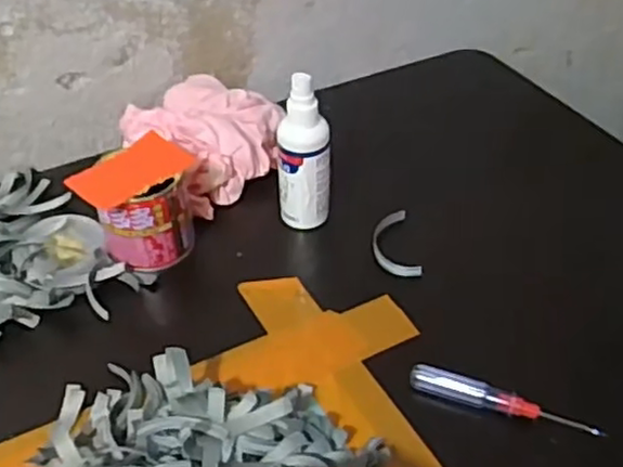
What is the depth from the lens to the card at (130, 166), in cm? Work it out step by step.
Edge pixels: (82, 199), (178, 145)
True size parallel to the image plane ≈ 7.9 cm
Apparent size = √((178 − 82)² + (199 − 145)²) = 110 px
Focal length ≈ 710 px
Depth = focal length × true size / apparent size = 710 × 7.9 / 110 = 51.0 cm
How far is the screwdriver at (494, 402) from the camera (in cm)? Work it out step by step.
Edge pixels: (410, 376), (605, 433)
True size parallel to the image plane ≈ 13.0 cm
Apparent size = √((605 − 410)² + (433 − 376)²) = 203 px
Depth = focal length × true size / apparent size = 710 × 13.0 / 203 = 45.5 cm
